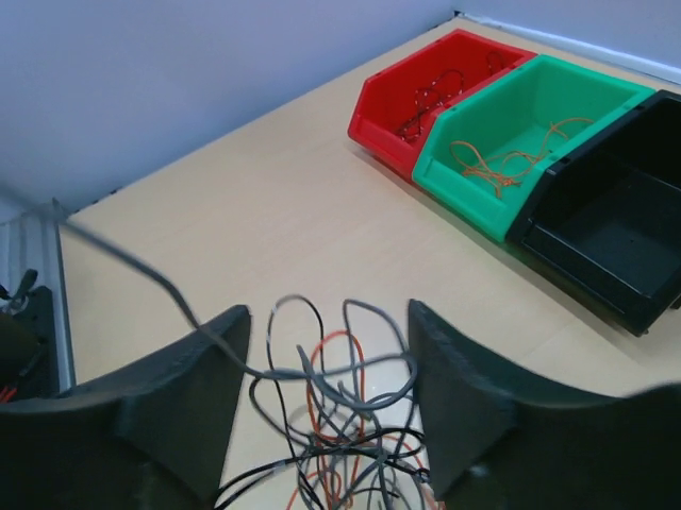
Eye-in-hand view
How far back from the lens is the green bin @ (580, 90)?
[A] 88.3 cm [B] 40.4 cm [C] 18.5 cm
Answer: [B]
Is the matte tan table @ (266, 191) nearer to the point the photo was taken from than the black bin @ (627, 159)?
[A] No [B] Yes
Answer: [A]
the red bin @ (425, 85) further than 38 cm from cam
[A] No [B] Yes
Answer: [B]
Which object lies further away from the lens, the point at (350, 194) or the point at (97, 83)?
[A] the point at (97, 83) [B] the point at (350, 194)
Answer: [A]
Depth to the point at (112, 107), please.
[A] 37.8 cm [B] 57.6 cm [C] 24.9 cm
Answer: [B]
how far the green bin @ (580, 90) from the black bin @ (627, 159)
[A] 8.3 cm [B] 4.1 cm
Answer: [A]
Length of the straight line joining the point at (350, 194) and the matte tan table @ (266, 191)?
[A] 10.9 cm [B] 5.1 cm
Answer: [A]
